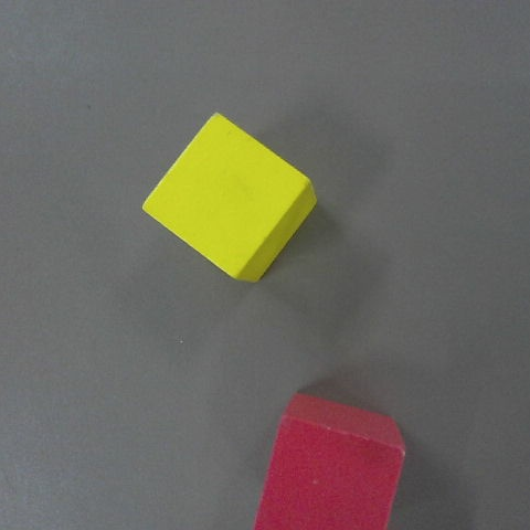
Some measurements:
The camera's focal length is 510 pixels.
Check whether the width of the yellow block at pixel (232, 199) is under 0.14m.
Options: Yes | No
Yes
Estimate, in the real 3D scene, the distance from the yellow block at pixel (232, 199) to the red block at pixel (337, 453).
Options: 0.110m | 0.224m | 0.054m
0.110m
